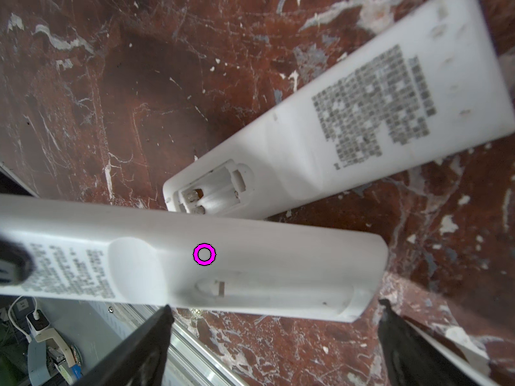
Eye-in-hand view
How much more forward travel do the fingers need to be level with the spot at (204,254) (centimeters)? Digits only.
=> 0.5
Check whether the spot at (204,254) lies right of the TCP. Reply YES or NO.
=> NO
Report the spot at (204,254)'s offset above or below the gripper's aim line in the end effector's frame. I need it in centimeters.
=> up: 2.9
